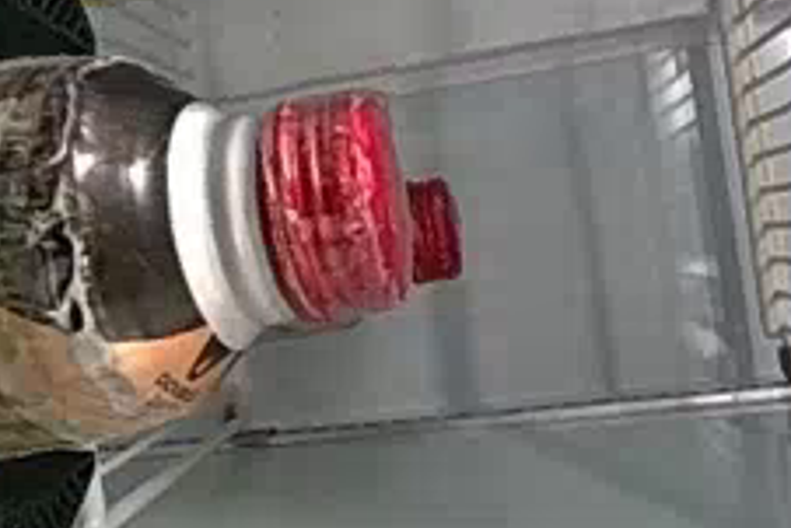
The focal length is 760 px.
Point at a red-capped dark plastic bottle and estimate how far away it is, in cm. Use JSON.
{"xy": [29, 236], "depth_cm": 10.9}
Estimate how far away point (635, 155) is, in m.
0.407
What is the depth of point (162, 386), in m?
0.121
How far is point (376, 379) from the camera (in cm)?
43.3
